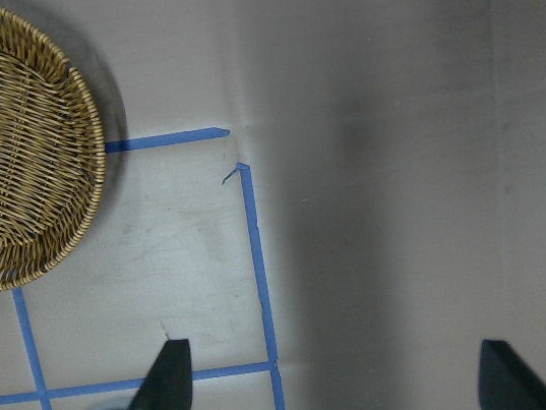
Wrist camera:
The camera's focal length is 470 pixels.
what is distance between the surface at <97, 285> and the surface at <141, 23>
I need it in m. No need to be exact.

around 0.25 m

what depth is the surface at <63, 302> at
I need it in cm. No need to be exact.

around 46 cm

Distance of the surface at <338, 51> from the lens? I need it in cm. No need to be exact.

around 42 cm

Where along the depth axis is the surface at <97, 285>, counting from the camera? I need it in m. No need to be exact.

around 0.46 m

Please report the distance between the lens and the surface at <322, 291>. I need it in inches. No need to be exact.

around 18 in

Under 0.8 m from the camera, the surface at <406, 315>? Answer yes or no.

yes

